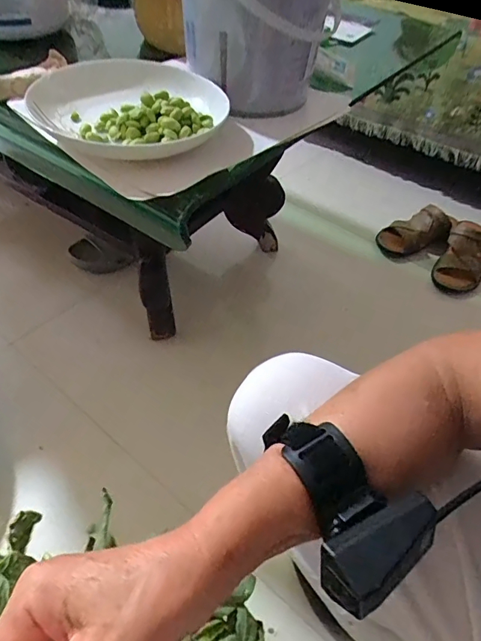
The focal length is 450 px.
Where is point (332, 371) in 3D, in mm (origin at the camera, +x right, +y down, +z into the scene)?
(73, 40, 359)

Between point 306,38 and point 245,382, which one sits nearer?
point 245,382

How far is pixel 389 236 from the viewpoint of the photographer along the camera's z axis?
1.22 m

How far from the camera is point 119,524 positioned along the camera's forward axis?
678mm

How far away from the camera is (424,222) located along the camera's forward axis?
1.20m

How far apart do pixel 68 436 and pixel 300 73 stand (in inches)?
24.47

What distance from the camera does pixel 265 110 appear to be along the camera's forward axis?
1.573 feet

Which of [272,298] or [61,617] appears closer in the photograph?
[61,617]

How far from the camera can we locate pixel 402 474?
0.868ft

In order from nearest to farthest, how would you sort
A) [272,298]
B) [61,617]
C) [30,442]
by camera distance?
[61,617], [30,442], [272,298]

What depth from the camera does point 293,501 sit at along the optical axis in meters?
0.24

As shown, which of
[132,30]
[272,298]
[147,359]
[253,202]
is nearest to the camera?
[132,30]

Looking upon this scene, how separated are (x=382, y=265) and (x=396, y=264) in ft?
0.12

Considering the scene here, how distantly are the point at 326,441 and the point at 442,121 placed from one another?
4.494ft

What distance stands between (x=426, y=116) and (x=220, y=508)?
1.43 m

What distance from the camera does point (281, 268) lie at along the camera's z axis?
1168 millimetres

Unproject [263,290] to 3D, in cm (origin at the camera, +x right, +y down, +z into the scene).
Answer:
(6.0, -8.1, 120.9)

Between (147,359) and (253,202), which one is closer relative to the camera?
(147,359)

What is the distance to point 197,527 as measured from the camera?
0.23 meters

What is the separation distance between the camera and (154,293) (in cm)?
83.4

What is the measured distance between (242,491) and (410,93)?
134.7cm

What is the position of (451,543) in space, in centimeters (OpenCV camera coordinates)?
(14.8, 15.7, 31.7)

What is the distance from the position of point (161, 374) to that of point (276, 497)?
0.69 meters
